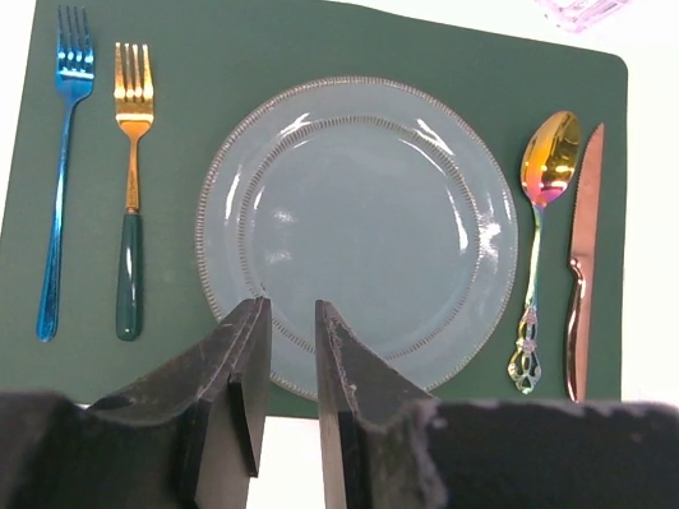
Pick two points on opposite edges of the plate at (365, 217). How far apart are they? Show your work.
True size ≈ 22.0 cm
Opposite edges: (197, 251), (516, 220)
Size in the image = sqrt((516 - 197)^2 + (251 - 220)^2) = 321 px
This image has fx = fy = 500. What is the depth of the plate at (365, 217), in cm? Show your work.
Distance = focal length * true size / size in the image = 500 * 22.0 / 321 = 34.3 cm
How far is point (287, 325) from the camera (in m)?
0.33
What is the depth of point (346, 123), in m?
0.35
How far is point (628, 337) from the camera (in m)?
0.38
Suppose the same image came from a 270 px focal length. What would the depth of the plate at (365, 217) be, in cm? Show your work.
Distance = focal length * true size / size in the image = 270 * 22.0 / 321 = 18.5 cm
